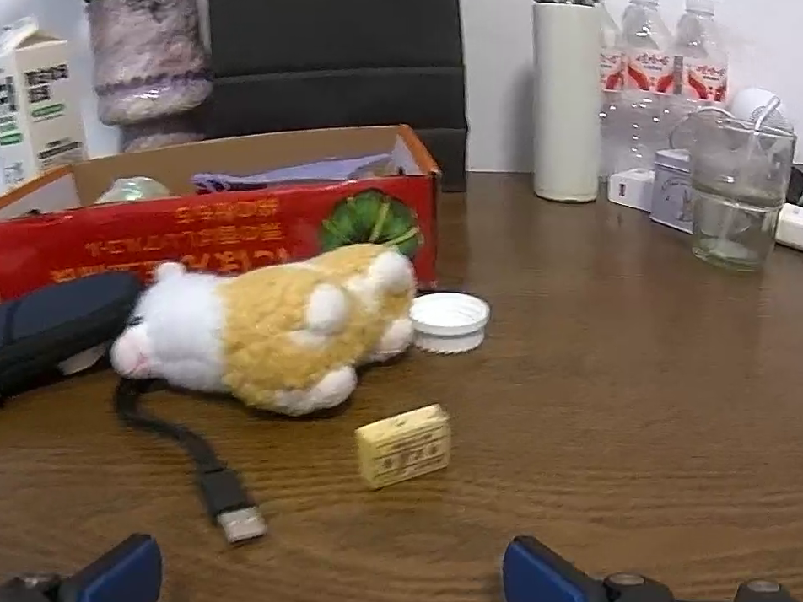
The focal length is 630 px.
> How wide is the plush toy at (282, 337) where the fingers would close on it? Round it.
I'd put it at 6 centimeters.
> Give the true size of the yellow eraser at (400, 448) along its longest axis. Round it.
It comes to about 3 centimeters.
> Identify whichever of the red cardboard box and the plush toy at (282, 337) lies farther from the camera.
I'd go with the red cardboard box.
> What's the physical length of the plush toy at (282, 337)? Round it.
About 13 centimeters, I think.
